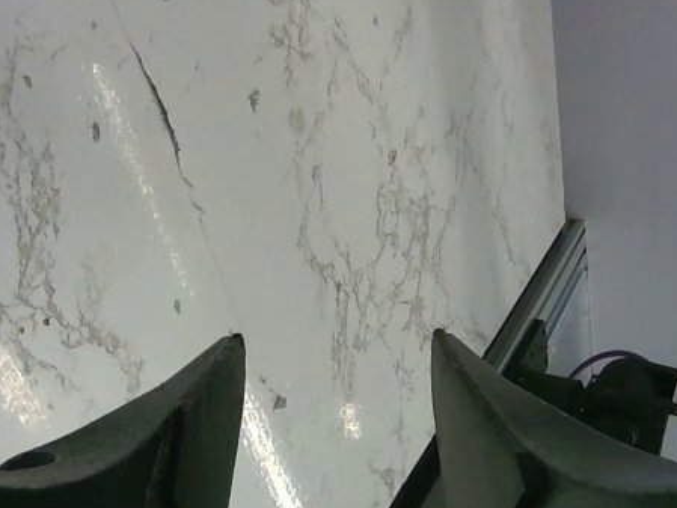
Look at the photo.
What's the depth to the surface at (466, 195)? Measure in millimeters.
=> 483
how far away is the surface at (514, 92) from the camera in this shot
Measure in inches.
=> 21.8
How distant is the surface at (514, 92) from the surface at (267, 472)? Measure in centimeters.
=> 41.4
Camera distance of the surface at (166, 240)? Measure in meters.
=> 0.246
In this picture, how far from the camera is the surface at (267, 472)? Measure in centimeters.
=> 30.9
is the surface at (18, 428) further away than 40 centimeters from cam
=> nope
